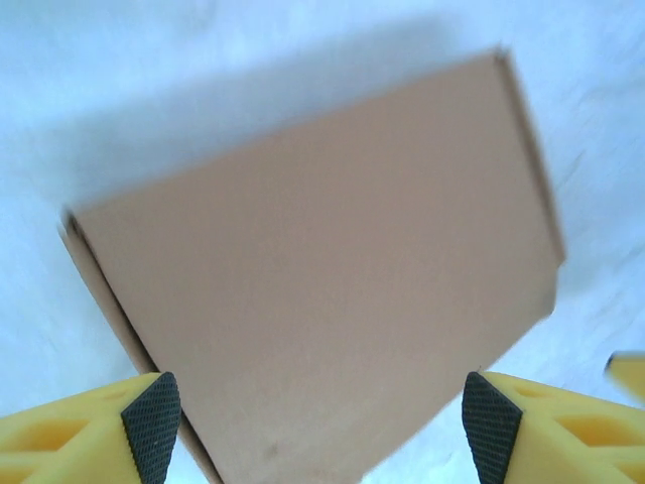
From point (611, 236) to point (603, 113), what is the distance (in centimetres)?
12.3

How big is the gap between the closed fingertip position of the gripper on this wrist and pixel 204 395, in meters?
0.109

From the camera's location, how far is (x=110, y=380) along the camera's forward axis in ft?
0.713

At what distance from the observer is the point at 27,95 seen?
0.200m

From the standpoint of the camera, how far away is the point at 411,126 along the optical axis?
0.763 ft

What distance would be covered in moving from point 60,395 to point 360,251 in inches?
6.98

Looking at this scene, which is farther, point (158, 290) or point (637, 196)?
point (637, 196)

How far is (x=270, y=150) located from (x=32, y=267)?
13.7 cm

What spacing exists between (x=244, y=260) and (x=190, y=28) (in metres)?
0.147

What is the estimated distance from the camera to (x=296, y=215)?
20.1 centimetres

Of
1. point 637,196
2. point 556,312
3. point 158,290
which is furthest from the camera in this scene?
point 637,196

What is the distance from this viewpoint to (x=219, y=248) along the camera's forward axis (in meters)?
0.184

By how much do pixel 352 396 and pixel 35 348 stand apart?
0.168m

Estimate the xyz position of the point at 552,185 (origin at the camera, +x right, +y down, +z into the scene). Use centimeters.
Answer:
(21.6, -5.3, 35.9)

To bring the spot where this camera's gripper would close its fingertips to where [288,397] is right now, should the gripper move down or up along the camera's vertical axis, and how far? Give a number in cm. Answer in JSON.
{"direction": "down", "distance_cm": 4.3}

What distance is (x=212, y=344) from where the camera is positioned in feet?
0.598

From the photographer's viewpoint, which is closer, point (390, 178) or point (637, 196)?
point (390, 178)

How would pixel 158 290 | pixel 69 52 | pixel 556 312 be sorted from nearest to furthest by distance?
1. pixel 158 290
2. pixel 69 52
3. pixel 556 312

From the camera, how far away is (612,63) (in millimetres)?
391

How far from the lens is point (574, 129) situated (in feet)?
1.215

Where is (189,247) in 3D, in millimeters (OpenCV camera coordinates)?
(-57, 2, 179)

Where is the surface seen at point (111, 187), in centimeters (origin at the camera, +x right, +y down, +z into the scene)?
(-11.3, -3.1, 21.6)

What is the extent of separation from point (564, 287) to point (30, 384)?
0.416 meters

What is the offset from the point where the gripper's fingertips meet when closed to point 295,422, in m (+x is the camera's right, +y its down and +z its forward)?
(-0.012, 0.057, 0.110)

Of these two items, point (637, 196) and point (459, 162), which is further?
point (637, 196)

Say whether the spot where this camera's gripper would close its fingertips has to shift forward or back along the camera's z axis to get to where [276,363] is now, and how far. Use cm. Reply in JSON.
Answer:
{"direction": "forward", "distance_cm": 10.3}

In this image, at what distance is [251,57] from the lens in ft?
0.807
